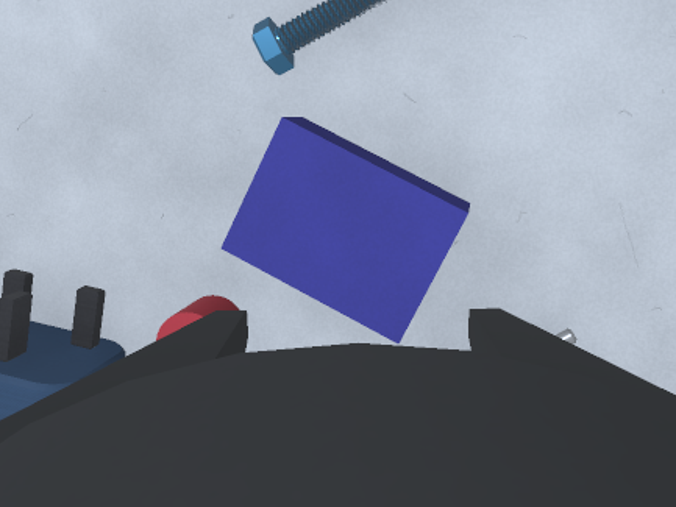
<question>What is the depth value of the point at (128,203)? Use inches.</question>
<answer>8.1 in</answer>
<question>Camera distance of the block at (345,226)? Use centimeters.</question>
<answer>17.4 cm</answer>
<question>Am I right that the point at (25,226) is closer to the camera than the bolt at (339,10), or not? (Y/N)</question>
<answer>N</answer>
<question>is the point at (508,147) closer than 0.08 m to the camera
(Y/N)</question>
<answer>N</answer>
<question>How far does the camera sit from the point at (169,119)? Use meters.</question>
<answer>0.199 m</answer>
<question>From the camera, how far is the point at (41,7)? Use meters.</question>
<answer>0.200 m</answer>
